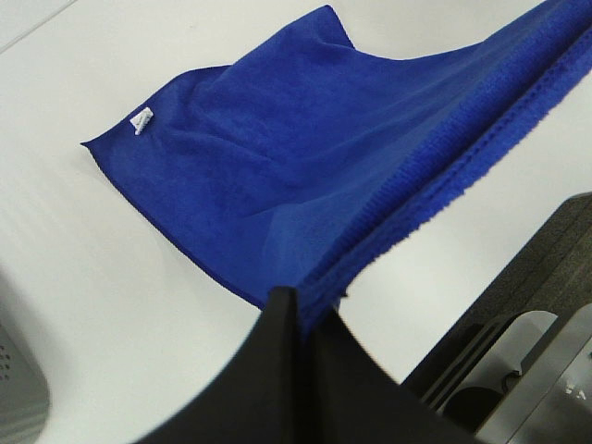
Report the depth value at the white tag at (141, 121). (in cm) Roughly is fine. 51 centimetres.
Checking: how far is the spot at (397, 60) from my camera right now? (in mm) 525 millimetres.
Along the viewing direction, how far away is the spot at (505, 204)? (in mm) 487 millimetres.
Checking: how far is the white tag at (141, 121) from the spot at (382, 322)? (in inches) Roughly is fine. 13 inches.
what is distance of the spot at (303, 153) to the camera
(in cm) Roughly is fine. 48 centimetres.
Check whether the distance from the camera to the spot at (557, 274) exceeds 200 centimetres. No.
